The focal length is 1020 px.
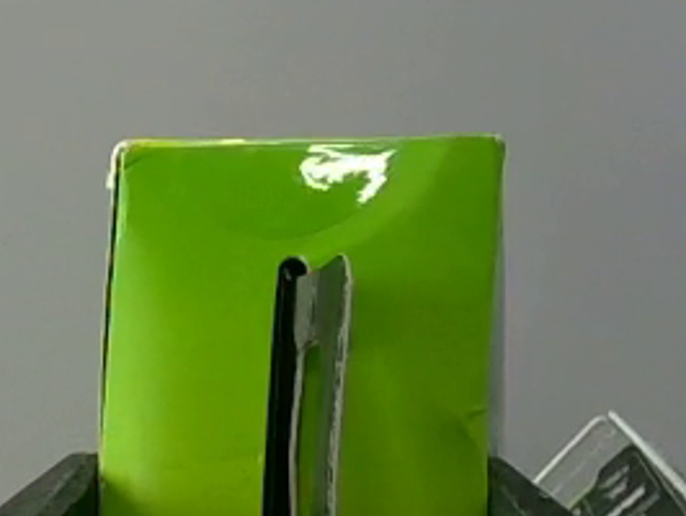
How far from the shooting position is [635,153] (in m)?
0.506

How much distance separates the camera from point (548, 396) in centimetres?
51.7

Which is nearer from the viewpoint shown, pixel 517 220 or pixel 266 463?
pixel 266 463

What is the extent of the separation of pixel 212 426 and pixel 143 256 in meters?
0.023

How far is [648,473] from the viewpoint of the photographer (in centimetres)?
40.5

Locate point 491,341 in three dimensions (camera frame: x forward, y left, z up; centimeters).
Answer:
(12.2, -1.8, -1.0)

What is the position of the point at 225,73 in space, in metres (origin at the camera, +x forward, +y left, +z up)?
(0.498, 0.057, 0.089)

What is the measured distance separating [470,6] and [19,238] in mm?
248

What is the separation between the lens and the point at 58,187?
49.8 centimetres

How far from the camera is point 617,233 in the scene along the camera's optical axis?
509 millimetres

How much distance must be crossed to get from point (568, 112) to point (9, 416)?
0.318 meters

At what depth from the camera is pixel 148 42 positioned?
495 mm

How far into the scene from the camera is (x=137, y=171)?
0.130 metres

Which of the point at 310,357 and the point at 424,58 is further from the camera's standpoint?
the point at 424,58

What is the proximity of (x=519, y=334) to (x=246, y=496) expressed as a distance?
0.406 m

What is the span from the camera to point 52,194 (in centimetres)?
49.8

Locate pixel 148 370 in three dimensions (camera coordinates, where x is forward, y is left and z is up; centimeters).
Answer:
(12.5, 2.4, -1.4)

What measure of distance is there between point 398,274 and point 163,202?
3.1 centimetres

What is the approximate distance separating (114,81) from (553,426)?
0.278m

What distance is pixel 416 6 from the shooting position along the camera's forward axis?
0.501 meters

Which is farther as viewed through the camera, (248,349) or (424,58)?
(424,58)
